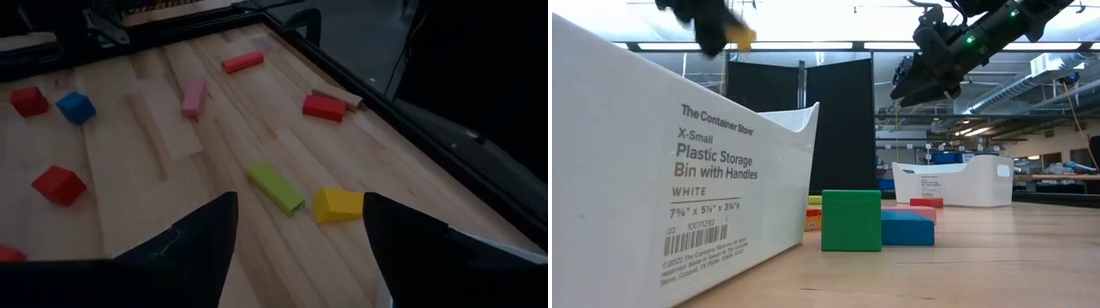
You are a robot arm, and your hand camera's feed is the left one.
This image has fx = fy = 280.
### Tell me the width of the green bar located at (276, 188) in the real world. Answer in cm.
2.7 centimetres wide.

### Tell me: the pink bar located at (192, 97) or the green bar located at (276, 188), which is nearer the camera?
Looks like the green bar.

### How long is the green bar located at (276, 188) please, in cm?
Roughly 7.7 centimetres at its longest.

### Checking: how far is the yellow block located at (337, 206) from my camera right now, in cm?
I'd estimate 29.2 centimetres.

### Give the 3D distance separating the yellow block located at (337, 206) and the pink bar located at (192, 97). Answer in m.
Roughly 0.270 metres in a straight line.

